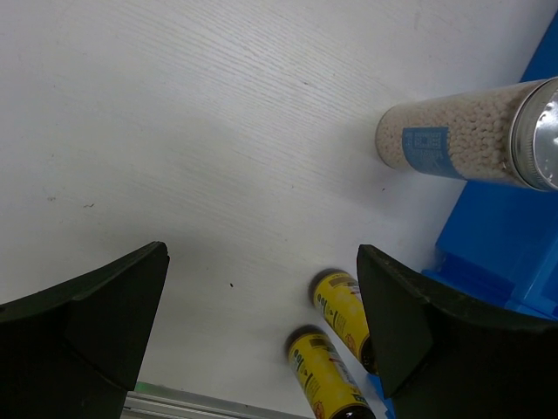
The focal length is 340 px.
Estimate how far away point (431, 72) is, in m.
0.301
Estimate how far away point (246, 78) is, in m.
0.270
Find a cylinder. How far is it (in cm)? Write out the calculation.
Location: (334, 396)
Edges: (304, 391), (345, 367)
Span in the image = √((345 - 304)² + (391 - 367)²) = 48 px
Physical span ≈ 3.7 cm
Depth = focal length · physical span / span in the image = 340 · 3.7 / 48 = 26.2 cm
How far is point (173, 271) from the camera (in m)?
0.289
